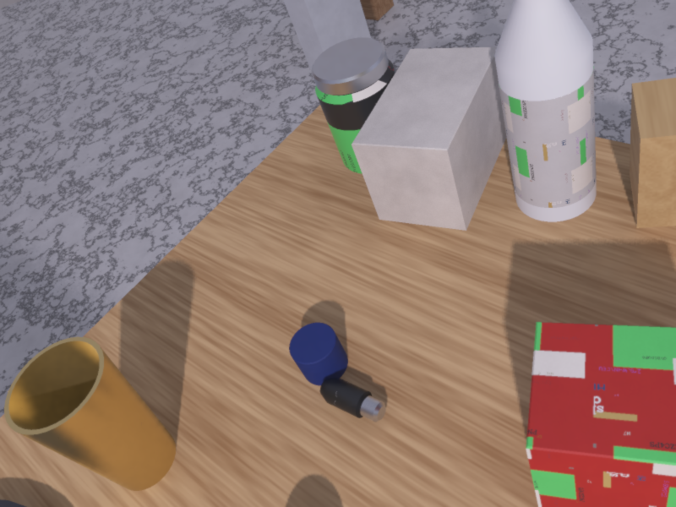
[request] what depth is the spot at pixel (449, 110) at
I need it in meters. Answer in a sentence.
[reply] The camera's distance to the spot at pixel (449, 110) comes out to 0.469m.
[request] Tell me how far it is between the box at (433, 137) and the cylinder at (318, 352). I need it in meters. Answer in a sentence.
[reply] The real-world distance between the box at (433, 137) and the cylinder at (318, 352) is approximately 0.173m.
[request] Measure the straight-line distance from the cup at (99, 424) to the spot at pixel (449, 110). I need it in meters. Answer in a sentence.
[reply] From the cup at (99, 424) to the spot at pixel (449, 110) it is 0.318m.
